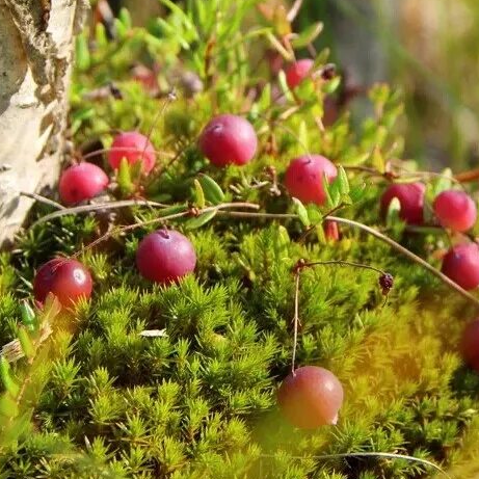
1. please estimate depth for the red cranberry seen at <311, 397>
In meters, please. Leave out the unit.
0.307
2. How far is point <300, 410> from where the picture was taken (meters)? Leave out the unit.
0.308
3. How far away does point <368, 362> sit from the point where this was shot (meters)? Leave out the unit.
0.329
4. Please tell me the depth of point <288, 263> as seen from the camera. In meters, please. Leave out the unit.
0.330
5. How long would a straight line from the red cranberry seen at <311, 397> to point <300, 410> be (meters)? Leave out the unit.
0.004
